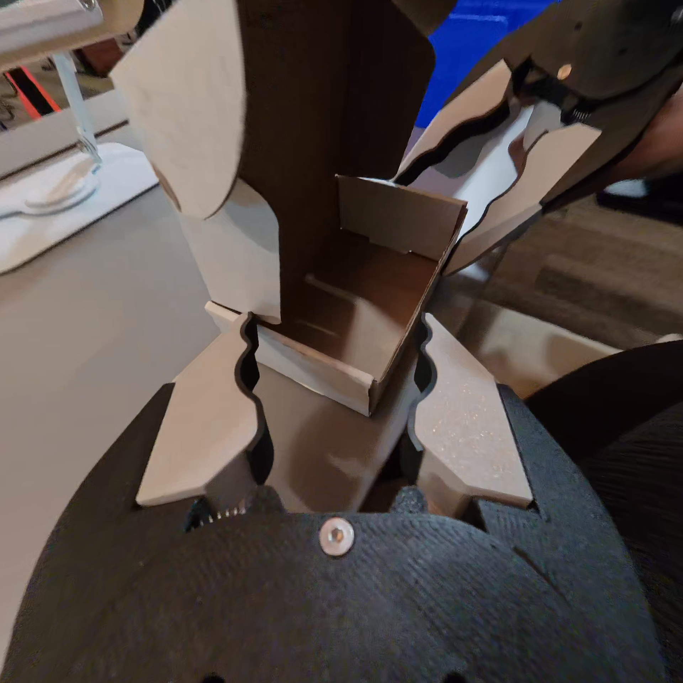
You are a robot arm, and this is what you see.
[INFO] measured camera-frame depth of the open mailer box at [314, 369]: 15cm
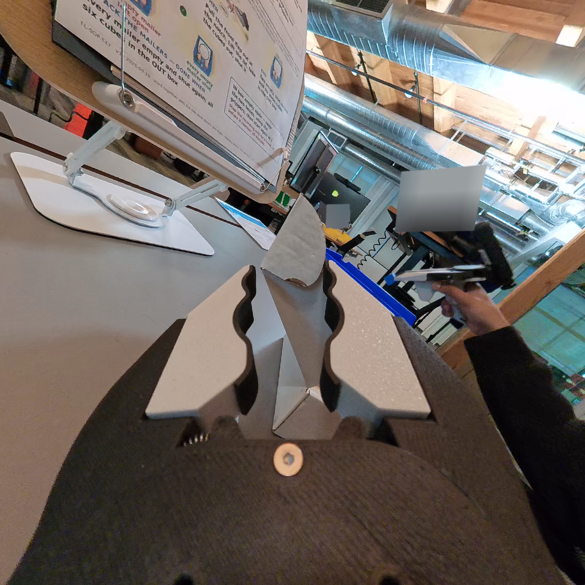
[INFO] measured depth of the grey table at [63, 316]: 17cm
